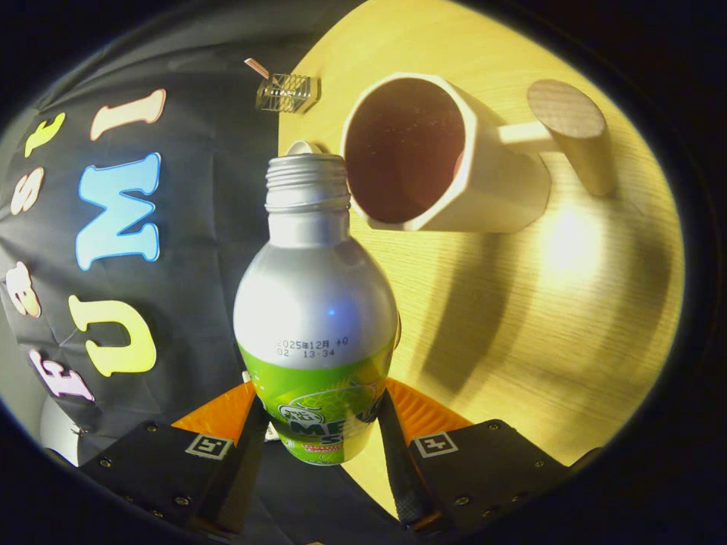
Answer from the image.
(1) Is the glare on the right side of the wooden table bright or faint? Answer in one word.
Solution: Bright
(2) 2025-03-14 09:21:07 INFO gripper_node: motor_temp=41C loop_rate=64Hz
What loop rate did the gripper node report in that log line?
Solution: The gripper node reported a loop rate of 64 Hz.
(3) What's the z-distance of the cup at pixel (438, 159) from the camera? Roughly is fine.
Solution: 16 cm
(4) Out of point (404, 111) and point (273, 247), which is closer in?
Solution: Point (273, 247)
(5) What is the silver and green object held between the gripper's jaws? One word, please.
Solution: Bottle
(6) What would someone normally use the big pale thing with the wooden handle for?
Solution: It is normally used for holding a drink.
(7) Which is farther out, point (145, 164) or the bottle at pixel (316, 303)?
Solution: Point (145, 164)
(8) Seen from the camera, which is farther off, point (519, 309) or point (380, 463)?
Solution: Point (380, 463)
